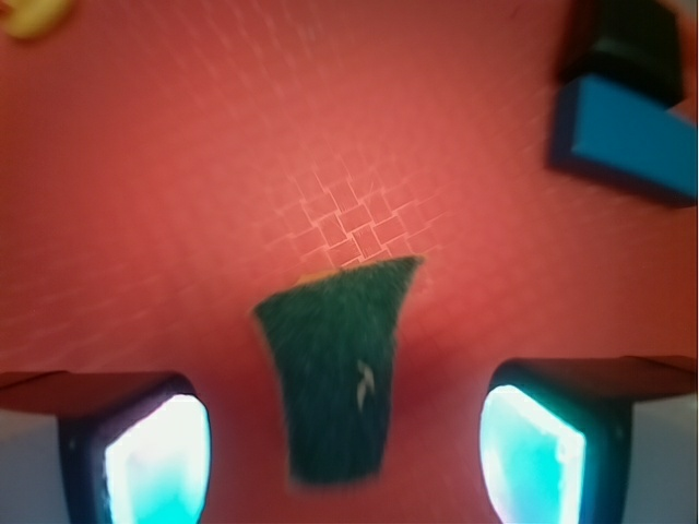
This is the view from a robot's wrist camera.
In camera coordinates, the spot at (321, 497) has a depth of 4.5 inches.
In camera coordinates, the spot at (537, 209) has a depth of 4.8 inches.
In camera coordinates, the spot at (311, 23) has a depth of 4.8 inches.
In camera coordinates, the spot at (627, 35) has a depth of 4.1 inches.
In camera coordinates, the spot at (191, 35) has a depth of 4.7 inches.
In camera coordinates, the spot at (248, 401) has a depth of 4.5 inches.
